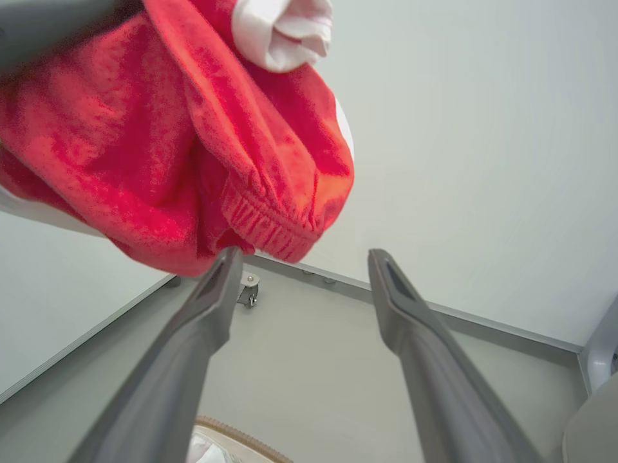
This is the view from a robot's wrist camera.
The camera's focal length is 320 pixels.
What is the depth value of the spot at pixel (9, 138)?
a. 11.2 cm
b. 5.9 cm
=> a
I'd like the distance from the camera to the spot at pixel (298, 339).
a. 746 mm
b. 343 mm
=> a
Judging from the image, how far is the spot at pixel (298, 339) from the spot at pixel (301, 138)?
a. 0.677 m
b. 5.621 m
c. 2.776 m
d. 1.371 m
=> a
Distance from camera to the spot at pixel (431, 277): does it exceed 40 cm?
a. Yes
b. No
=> a
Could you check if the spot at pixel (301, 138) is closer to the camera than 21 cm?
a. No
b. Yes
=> b
